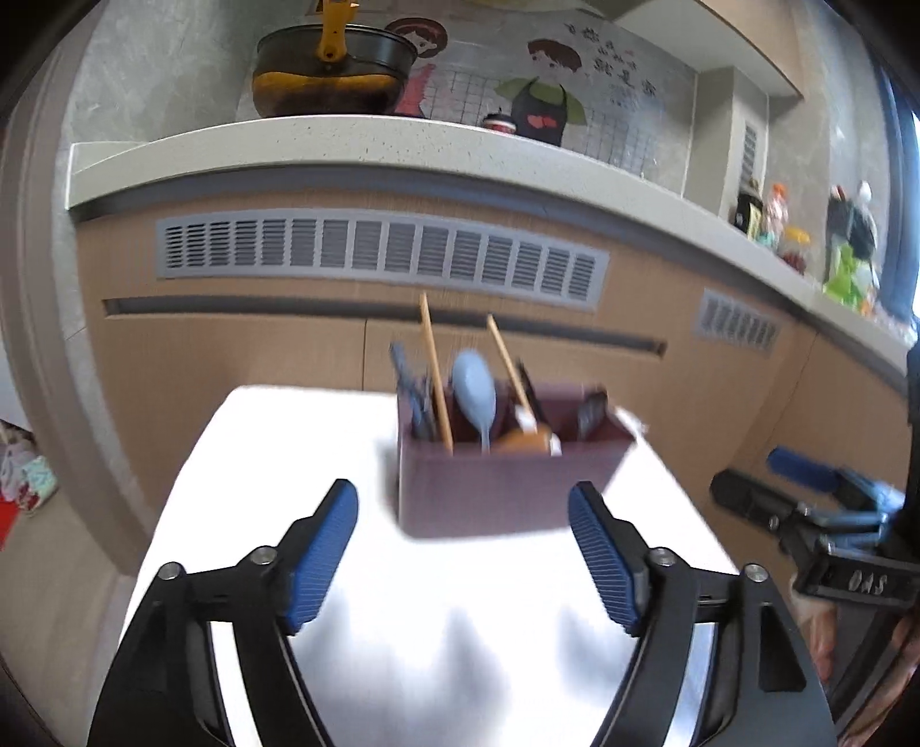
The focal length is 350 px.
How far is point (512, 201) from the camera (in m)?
0.359
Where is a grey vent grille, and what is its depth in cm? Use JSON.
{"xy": [356, 245], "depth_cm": 36.1}
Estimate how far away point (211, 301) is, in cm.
36.4
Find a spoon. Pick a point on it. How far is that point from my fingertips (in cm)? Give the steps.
Where the fingertips would meet: pixel (460, 480), depth ≈ 13.1 cm
Spoon: pixel (471, 377), depth ≈ 28.0 cm
Forward = object depth - fingertip depth = 28.0 - 13.1 = 14.9 cm
Right of the fingertips ≈ 0.8 cm
Down from the fingertips ≈ -4.4 cm
Straight-line distance = sqrt(forward^2 + right^2 + down^2) = sqrt(14.9^2 + 0.8^2 + (-4.4)^2) = 15.6 cm
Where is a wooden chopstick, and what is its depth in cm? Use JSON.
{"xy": [439, 397], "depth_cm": 27.8}
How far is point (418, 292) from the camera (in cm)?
39.9
